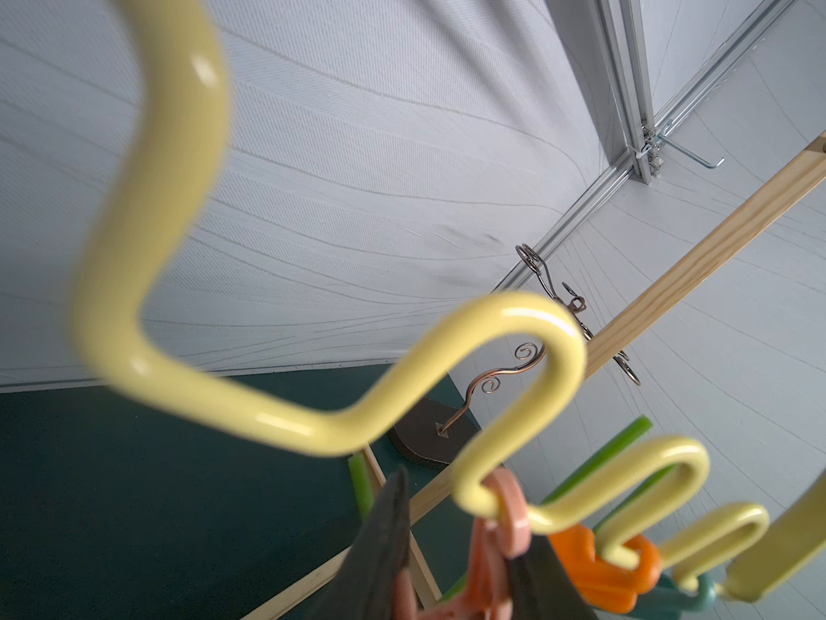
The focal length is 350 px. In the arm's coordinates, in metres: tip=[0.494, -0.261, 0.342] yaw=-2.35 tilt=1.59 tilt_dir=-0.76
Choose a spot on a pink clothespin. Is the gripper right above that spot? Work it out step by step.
Pink clothespin: at (503, 528)
Going straight down, the gripper lands: below the picture
Error right in the picture ≈ -0.002 m
Error up in the picture ≈ -0.018 m (measured in the arm's xy plane; from this camera angle, the point appears above the landing spot)
Picture right, in the arm's axes = (cos(yaw), sin(yaw)) = (cos(-2.35), sin(-2.35)) = (-0.703, -0.711)
Picture up, in the arm's axes = (-sin(yaw), cos(yaw)) = (0.711, -0.703)
Move = error right * picture right + error up * picture up = -0.002 * (-0.703, -0.711) + (-0.018) * (0.711, -0.703) = (-0.011, 0.014) m
New position = tip + move = (0.494, -0.261) + (-0.011, 0.014) = (0.483, -0.247) m
Length of the move = sqrt((-0.011)^2 + 0.014^2) = 0.018 m
Lined up (within 0.02 m)? 0.018 < 0.02, so yes
